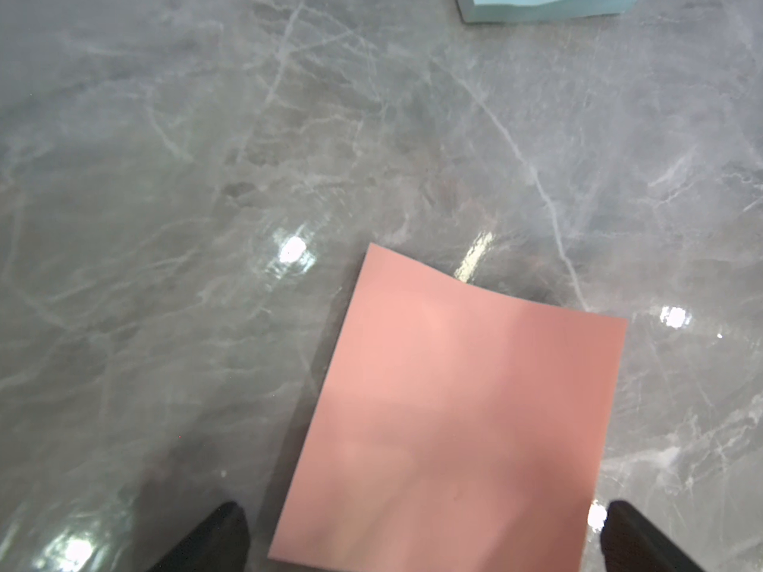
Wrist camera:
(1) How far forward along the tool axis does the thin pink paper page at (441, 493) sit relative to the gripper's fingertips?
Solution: Something like 13 mm.
